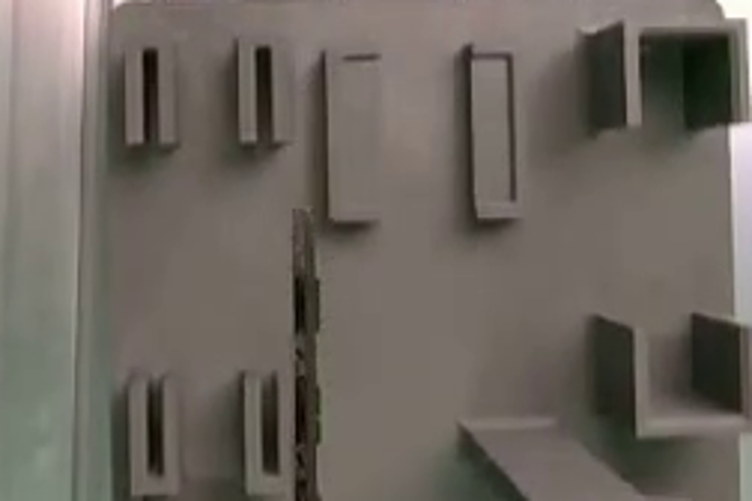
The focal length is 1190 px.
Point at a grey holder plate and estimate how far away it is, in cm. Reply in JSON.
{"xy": [508, 165], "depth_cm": 38.3}
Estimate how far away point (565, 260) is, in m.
0.390
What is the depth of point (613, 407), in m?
0.373
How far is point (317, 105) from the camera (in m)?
0.392
